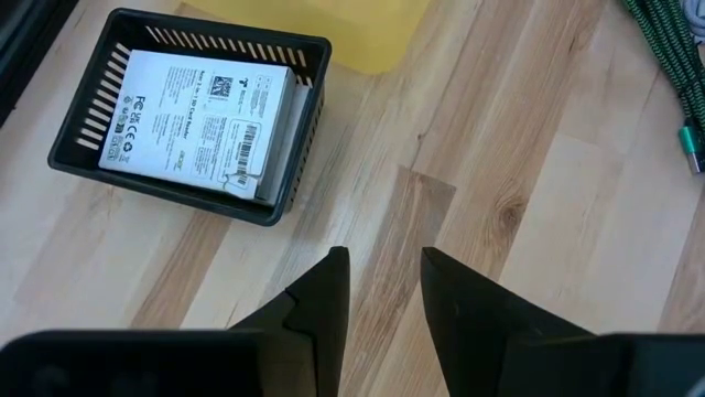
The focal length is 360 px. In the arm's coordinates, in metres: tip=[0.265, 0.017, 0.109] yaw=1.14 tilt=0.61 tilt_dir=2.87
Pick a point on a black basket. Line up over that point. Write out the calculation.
Black basket: pixel (138, 29)
Going straight down, the gripper lands at: (392, 279)
Error right in the image ≈ -0.165 m
Error up in the image ≈ 0.163 m
Image right, in the arm's axes = (cos(yaw), sin(yaw)) = (cos(1.14), sin(1.14)) = (0.418, 0.909)
Image up, in the arm's axes = (-sin(yaw), cos(yaw)) = (-0.909, 0.418)
Move = error right × image right + error up × image up = -0.165 × (0.418, 0.909) + 0.163 × (-0.909, 0.418) = (-0.217, -0.082) m
New position = tip + move = (0.265, 0.017) + (-0.217, -0.082) = (0.048, -0.065) m
Distance to move = √((-0.217)² + (-0.082)²) = 0.232 m
Already lined up (within 0.02 m)? 0.232 ≥ 0.02, so no
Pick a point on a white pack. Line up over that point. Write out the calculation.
White pack: pixel (202, 108)
Going straight down, the gripper lands at: (392, 279)
Error right in the image ≈ -0.116 m
Error up in the image ≈ 0.105 m
Image right, in the arm's axes = (cos(yaw), sin(yaw)) = (cos(1.14), sin(1.14)) = (0.418, 0.909)
Image up, in the arm's axes = (-sin(yaw), cos(yaw)) = (-0.909, 0.418)
Move = error right × image right + error up × image up = -0.116 × (0.418, 0.909) + 0.105 × (-0.909, 0.418) = (-0.144, -0.062) m
New position = tip + move = (0.265, 0.017) + (-0.144, -0.062) = (0.121, -0.045) m
Distance to move = √((-0.144)² + (-0.062)²) = 0.157 m
Already lined up (within 0.02 m)? 0.157 ≥ 0.02, so no
